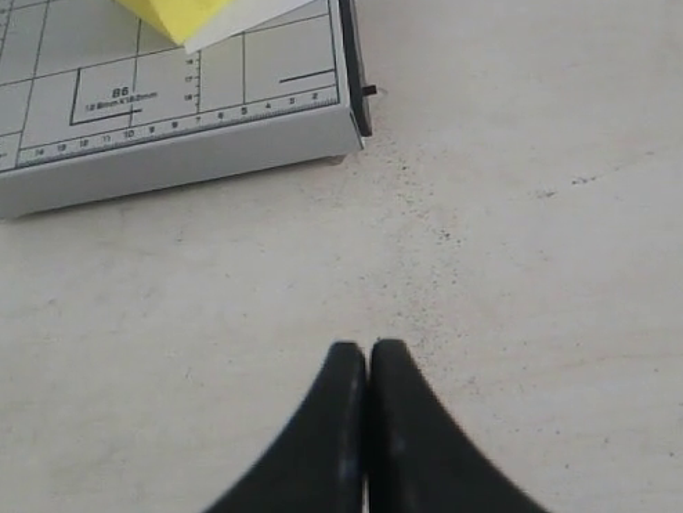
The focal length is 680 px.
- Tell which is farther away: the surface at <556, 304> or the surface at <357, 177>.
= surface at <357, 177>
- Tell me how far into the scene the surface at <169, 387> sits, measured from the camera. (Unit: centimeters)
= 27.8
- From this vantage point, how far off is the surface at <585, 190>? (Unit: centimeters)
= 27.1
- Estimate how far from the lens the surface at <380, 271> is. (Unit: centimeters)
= 27.7
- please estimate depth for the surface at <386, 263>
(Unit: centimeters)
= 27.8
